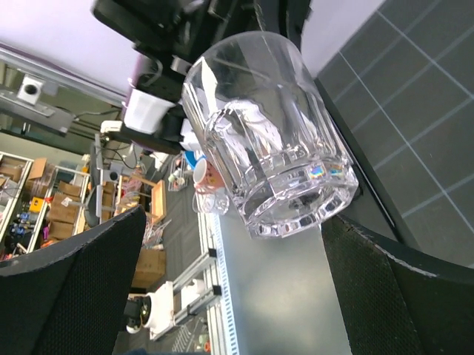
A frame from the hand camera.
[INFO] width (the cup located at (x=264, y=129)): 0.05m.
[INFO] the cup located at (x=264, y=129) span: 0.09m.
[INFO] lens-to-cup located at (x=264, y=129) distance: 0.11m.
